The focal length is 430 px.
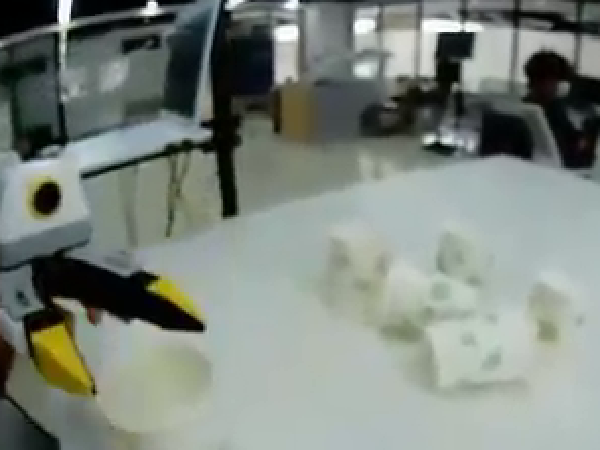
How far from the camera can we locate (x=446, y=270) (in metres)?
0.413

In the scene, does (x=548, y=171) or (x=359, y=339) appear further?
(x=548, y=171)

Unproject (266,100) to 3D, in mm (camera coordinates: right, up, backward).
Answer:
(-513, 1781, -5968)

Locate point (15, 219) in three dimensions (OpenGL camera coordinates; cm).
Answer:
(-19.0, 1.2, -24.0)

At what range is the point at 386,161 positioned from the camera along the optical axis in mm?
4481

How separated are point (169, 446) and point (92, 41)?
6.439 metres

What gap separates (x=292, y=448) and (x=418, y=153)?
484.1 centimetres

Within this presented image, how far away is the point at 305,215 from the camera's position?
2.352 ft

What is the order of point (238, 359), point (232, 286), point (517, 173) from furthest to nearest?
point (517, 173) > point (232, 286) > point (238, 359)

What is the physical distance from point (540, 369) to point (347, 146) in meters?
5.016

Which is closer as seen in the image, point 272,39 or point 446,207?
point 446,207

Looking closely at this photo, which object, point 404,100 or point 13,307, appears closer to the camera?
point 13,307

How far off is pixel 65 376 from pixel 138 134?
66.2 centimetres

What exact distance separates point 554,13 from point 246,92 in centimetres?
437.7

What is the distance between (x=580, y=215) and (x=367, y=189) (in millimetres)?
423

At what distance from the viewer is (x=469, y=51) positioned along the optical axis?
13.645 feet

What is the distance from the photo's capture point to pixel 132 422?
0.204 meters

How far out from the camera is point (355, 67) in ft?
19.318

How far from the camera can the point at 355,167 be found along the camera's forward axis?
4.257m

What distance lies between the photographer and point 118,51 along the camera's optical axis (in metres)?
5.401

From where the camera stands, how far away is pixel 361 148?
5105 mm

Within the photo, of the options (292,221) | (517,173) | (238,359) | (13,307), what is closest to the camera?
(13,307)

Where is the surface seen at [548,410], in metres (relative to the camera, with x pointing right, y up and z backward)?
(0.194, -0.143, -0.275)
